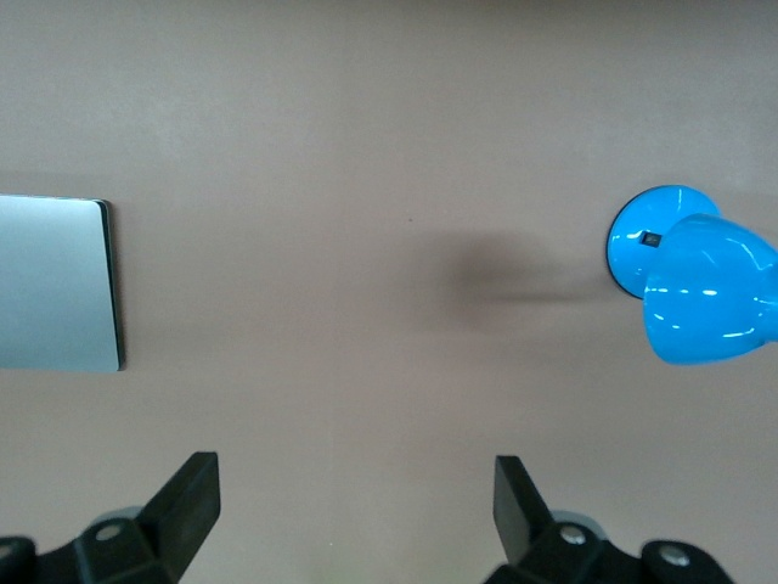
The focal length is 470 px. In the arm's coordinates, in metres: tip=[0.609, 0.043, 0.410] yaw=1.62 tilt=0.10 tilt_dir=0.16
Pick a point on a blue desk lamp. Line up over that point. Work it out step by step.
Blue desk lamp: pixel (687, 260)
Where the gripper would land: (375, 270)
Gap right in the image ≈ 0.230 m
Gap up in the image ≈ 0.041 m
Image right, in the arm's axes = (cos(yaw), sin(yaw)) = (cos(1.62), sin(1.62)) = (-0.049, 0.999)
Image up, in the arm's axes = (-sin(yaw), cos(yaw)) = (-0.999, -0.049)
Move = gap right × image right + gap up × image up = 0.230 × (-0.049, 0.999) + 0.041 × (-0.999, -0.049) = (-0.052, 0.228) m
Goal = tip + move = (0.609, 0.043) + (-0.052, 0.228) = (0.557, 0.271) m
Distance to move = √((-0.052)² + 0.228²) = 0.234 m
Already lined up (within 0.02 m)? 0.234 ≥ 0.02, so no
